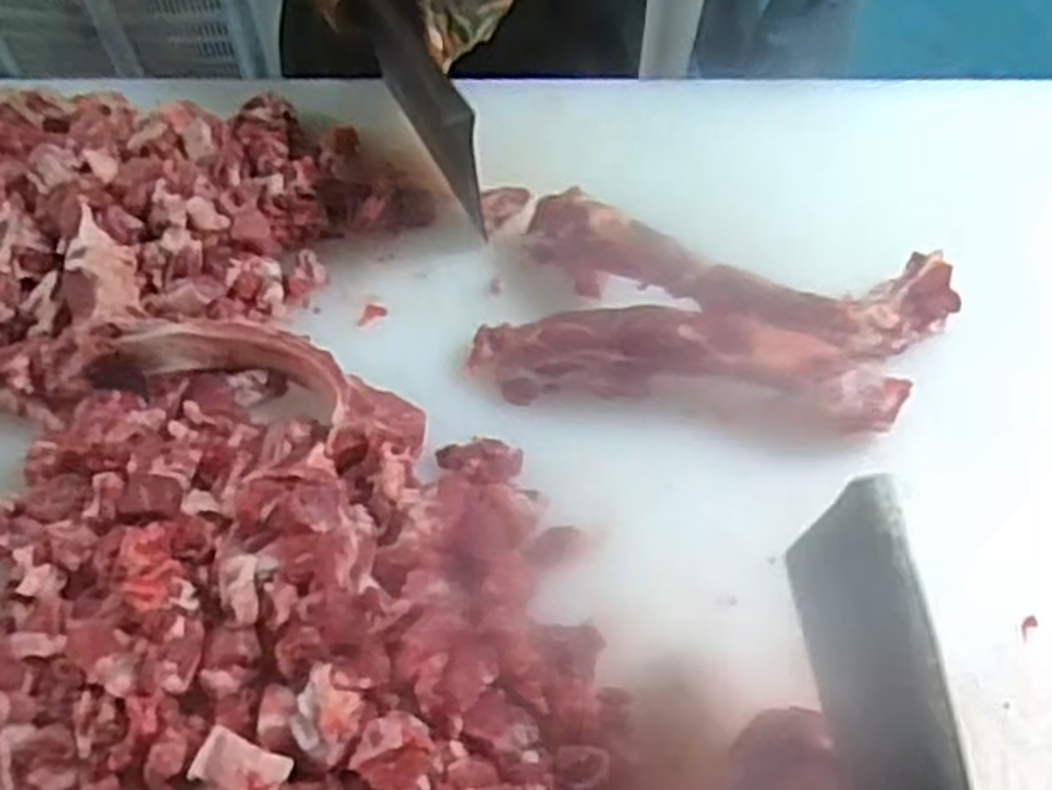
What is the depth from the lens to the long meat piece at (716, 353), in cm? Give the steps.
Edge pixels: (470, 347), (911, 386)
Physical size across the view: about 28.8 cm
Size in the image = sqrt((911 - 470)^2 + (386 - 347)^2) = 443 px
Focal length: about 1080 px
Depth = focal length * physical size / size in the image = 1080 * 28.8 / 443 = 70.2 cm
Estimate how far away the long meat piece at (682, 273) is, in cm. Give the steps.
Edge pixels: (523, 234), (956, 312)
Physical size across the view: about 30.1 cm
Size in the image = sqrt((956 - 523)^2 + (312 - 234)^2) = 440 px
Depth = focal length * physical size / size in the image = 1080 * 30.1 / 440 = 73.9 cm
